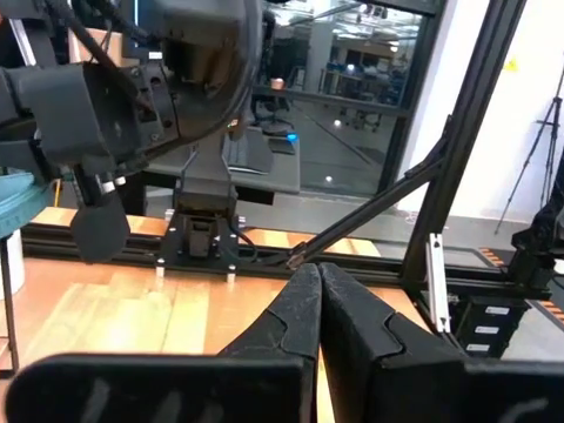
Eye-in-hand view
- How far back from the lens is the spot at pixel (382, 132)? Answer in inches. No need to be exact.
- Around 134 inches
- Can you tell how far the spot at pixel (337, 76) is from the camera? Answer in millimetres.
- Around 3277 millimetres
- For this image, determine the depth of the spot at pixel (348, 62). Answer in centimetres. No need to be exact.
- Around 324 centimetres
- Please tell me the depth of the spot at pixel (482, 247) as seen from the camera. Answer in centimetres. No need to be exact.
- Around 268 centimetres
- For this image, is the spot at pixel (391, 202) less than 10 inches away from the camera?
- No
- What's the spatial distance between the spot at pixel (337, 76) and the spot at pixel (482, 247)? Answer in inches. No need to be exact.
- Around 71 inches
